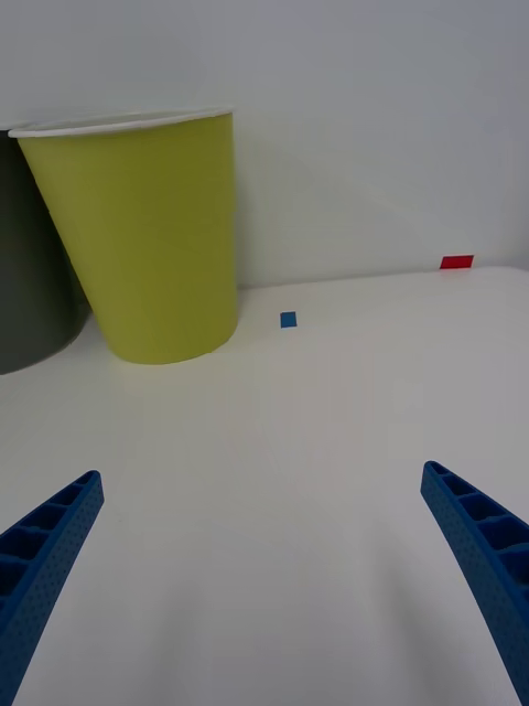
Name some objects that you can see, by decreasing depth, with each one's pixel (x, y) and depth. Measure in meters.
small red rectangle: [462, 260]; 0.608 m
small blue square: [287, 319]; 0.525 m
dark gray cup: [40, 298]; 0.464 m
yellow-green paper cup: [141, 207]; 0.360 m

